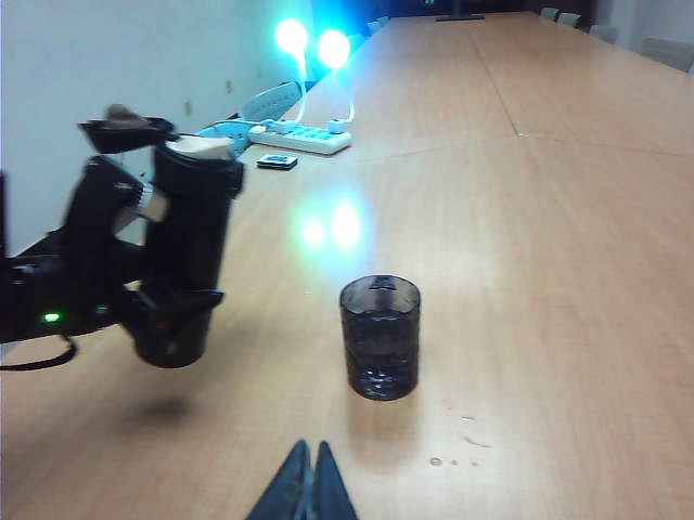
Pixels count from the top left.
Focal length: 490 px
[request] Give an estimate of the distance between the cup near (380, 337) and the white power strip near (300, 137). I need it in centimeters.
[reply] 90
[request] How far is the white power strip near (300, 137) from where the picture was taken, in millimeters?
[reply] 1245
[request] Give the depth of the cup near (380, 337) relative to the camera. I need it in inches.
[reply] 17
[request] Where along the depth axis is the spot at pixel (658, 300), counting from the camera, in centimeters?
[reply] 60
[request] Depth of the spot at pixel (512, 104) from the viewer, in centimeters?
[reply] 158
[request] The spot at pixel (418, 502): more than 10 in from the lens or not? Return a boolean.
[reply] true
